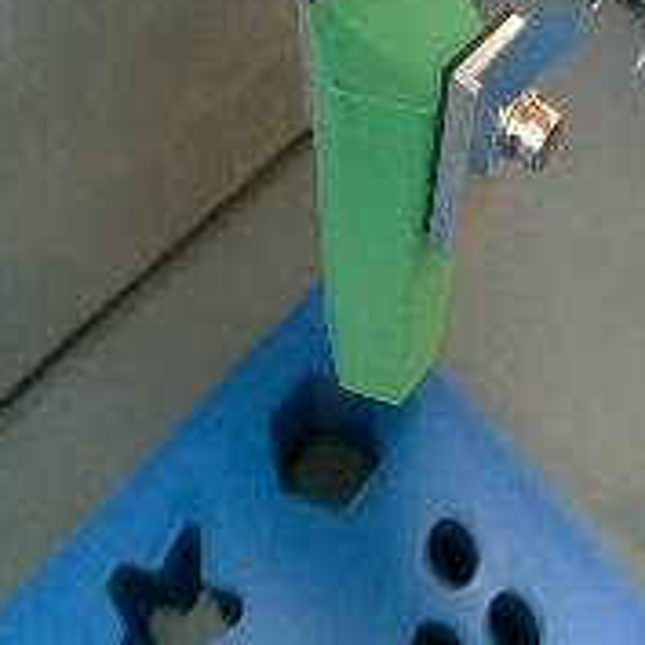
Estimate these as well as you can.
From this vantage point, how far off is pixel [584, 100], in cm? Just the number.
36.4
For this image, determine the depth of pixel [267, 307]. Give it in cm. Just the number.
30.4
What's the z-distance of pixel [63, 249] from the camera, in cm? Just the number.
28.9
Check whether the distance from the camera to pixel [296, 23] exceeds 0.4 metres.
Nope.
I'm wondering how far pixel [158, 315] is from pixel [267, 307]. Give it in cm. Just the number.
5.7
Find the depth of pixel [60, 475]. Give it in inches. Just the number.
10.7
